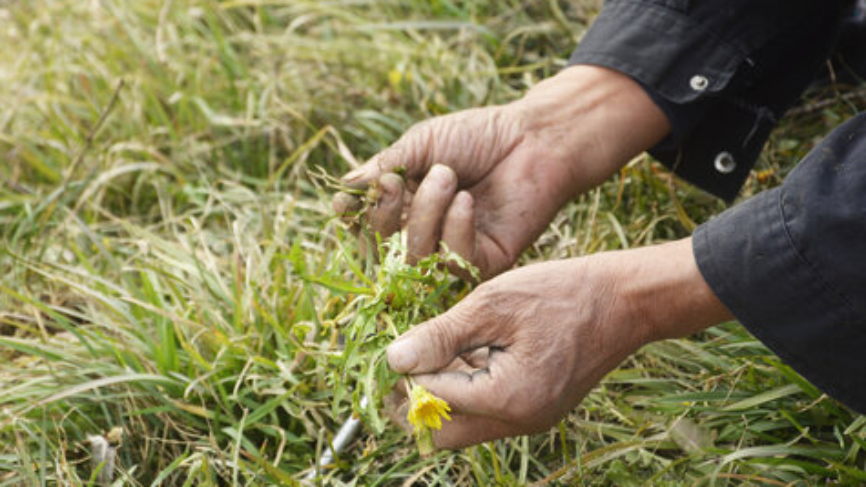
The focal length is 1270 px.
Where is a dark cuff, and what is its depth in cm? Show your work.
Location: (682, 90)
Endpoints: (611, 0), (748, 172)
Size in pixels = sqrt((748 - 611)^2 + (172 - 0)^2) = 220 px
True size ≈ 11.5 cm
Depth = focal length * true size / size in pixels = 1270 * 11.5 / 220 = 66.4 cm
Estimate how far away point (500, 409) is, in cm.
54.6
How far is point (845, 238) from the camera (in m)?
0.506
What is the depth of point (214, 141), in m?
0.878
